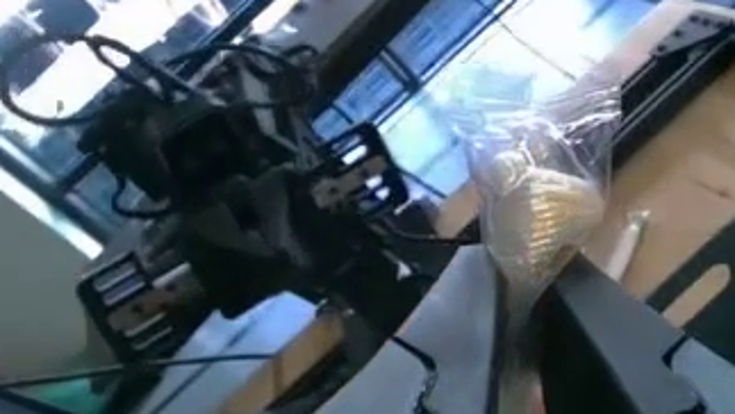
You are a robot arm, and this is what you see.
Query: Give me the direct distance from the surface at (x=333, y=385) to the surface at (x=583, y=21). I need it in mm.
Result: 2563
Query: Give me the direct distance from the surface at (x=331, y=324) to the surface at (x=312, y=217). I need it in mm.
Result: 372
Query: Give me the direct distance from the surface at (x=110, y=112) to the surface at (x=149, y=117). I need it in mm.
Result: 29
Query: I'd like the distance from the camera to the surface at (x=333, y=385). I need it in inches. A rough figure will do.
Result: 26
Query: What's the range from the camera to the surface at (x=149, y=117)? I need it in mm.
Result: 459
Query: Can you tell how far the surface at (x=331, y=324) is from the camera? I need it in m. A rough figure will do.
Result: 0.78
